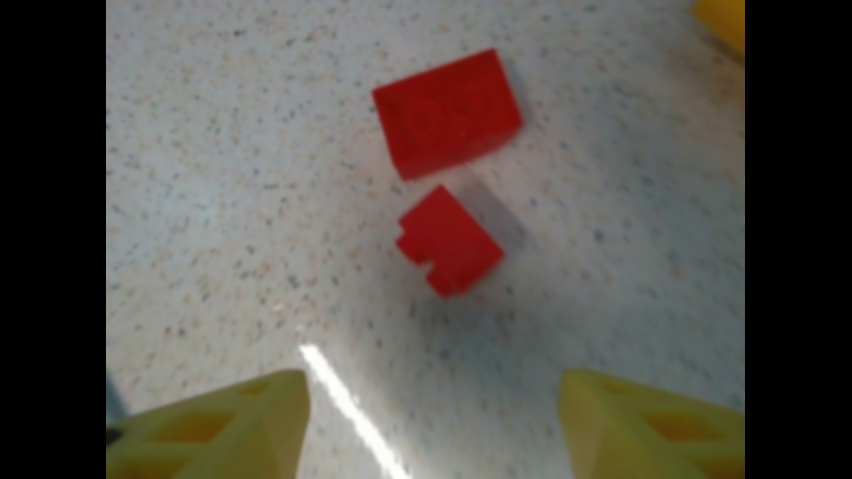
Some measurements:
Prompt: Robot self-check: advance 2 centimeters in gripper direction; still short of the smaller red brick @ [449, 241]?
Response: yep

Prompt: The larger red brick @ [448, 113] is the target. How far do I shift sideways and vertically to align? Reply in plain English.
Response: The in-plane displacement between the gripper axis and the larger red brick @ [448, 113] amounts to 0.6 centimeters to the right and 5.2 centimeters up.

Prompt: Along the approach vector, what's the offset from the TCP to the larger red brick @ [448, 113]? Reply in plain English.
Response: The approach depth from the fingertips to the larger red brick @ [448, 113] is about 7.7 centimeters.

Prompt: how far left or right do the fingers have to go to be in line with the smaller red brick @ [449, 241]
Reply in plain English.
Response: Measured sideways from the fingers, the position of the smaller red brick @ [449, 241] is 0.5 centimeters to the right.

